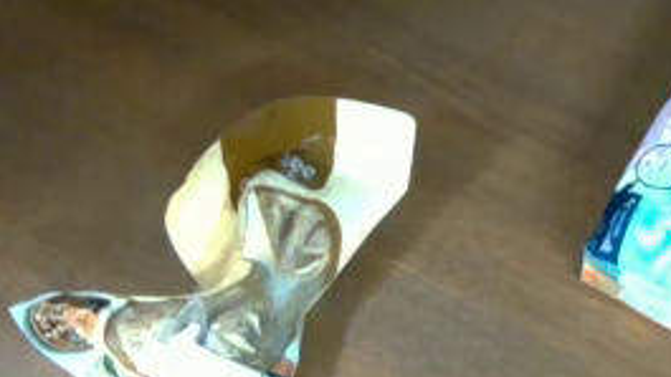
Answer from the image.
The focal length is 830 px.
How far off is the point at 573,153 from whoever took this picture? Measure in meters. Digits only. 0.473
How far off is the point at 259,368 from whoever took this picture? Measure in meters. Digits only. 0.432
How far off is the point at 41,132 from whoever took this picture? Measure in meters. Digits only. 0.564
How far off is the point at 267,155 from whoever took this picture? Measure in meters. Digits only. 0.457
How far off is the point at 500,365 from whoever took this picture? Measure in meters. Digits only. 0.430
